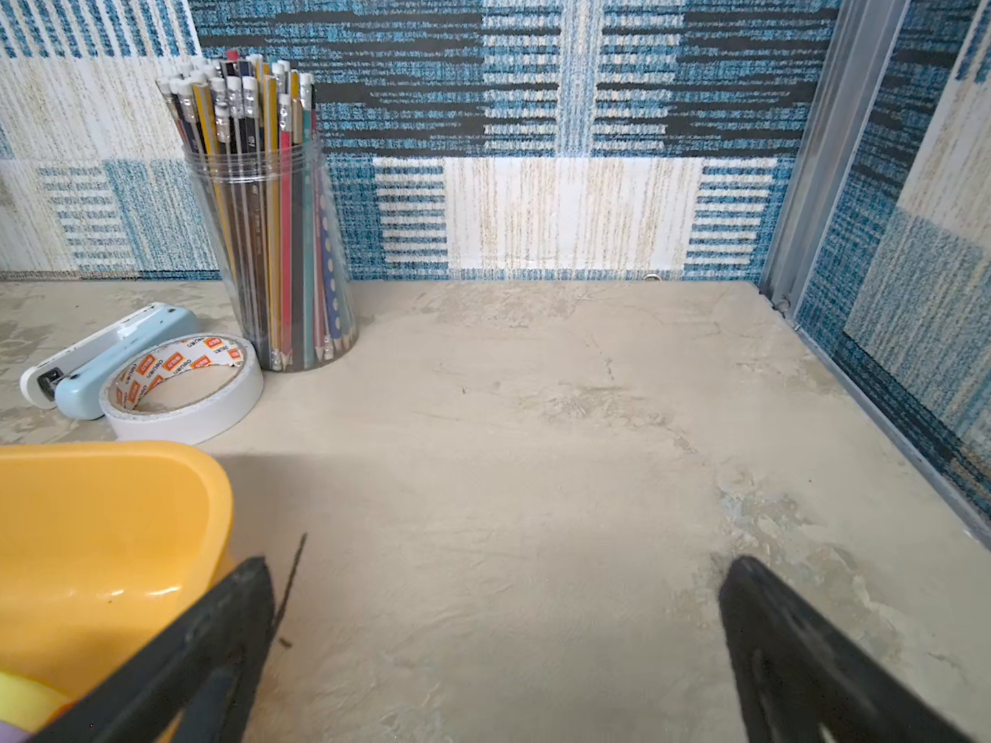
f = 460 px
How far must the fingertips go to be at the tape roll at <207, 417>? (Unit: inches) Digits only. 10.6
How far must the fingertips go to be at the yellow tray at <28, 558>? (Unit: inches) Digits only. 9.8
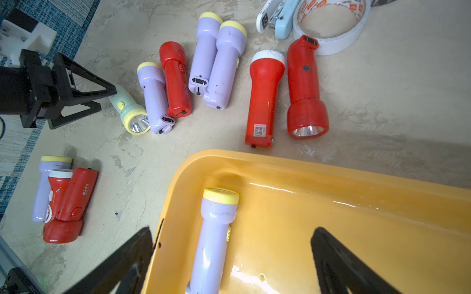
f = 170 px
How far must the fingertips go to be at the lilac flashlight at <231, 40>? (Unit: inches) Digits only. 9.9
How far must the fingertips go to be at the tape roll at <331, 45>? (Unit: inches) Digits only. 9.9
